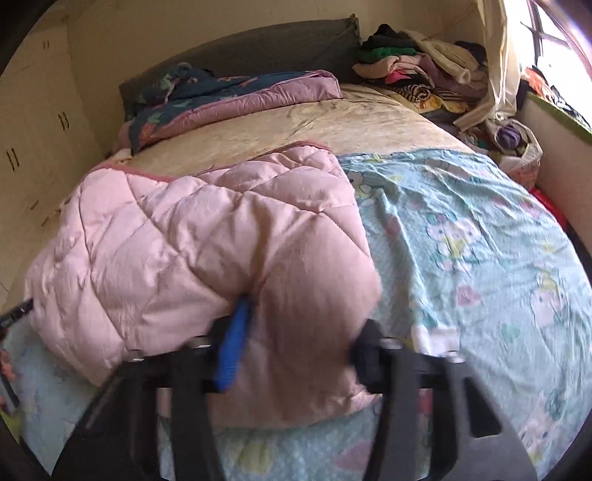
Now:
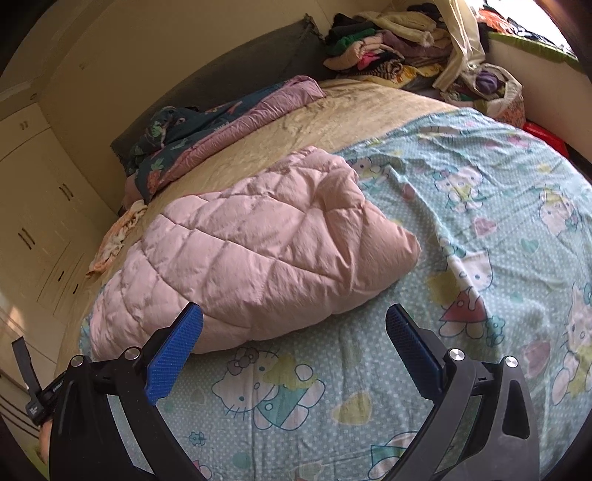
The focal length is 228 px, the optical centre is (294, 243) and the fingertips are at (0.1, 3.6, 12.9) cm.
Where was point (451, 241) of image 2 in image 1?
[424, 304]
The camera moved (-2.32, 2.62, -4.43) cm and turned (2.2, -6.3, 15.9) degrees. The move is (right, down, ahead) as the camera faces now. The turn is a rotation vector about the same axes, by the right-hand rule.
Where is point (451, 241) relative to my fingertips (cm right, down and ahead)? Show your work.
Match in image 1: (424, 304)
Lens distortion: too large to triangulate
Depth by eye ~ 20.1 cm
Right of the camera ~ 16.9 cm
Down from the camera ~ -0.2 cm
From the fingertips = (right, down, depth) - fingertips = (16.9, -0.2, 20.1) - (0.1, 3.6, 12.9) = (16.8, -3.8, 7.2) cm
Between the fingers? no
